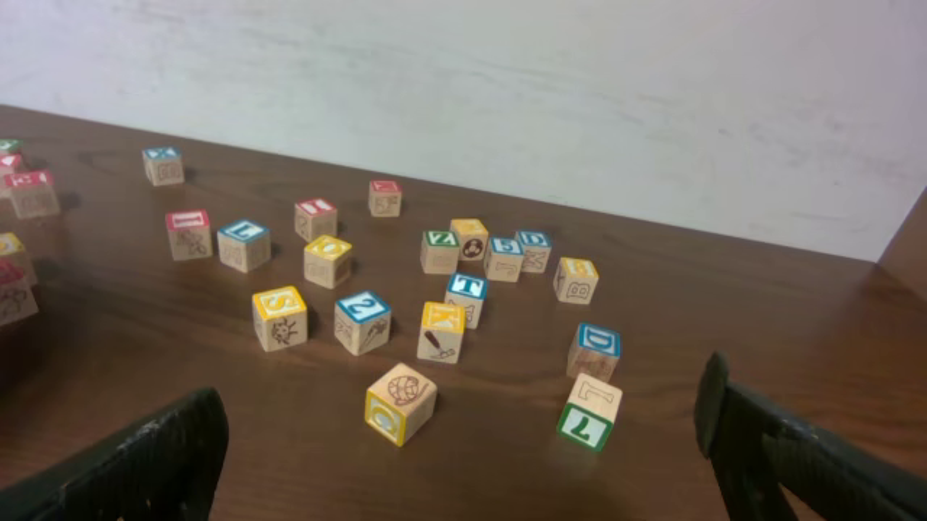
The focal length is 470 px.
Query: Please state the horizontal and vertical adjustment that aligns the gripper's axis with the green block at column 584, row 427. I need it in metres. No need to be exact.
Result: Right by 0.08 metres, then down by 0.15 metres.
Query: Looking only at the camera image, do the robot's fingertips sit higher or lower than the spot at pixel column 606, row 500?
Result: Higher.
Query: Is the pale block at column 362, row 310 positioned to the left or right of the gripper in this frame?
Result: Left.
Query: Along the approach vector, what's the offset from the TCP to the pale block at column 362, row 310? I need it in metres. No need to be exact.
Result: 0.21 metres.
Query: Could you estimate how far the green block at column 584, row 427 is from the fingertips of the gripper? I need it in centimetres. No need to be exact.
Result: 23 centimetres.
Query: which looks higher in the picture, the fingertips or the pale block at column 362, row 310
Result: The pale block at column 362, row 310.
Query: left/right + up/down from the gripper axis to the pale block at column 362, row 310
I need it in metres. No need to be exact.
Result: Left by 0.07 metres, then down by 0.10 metres.
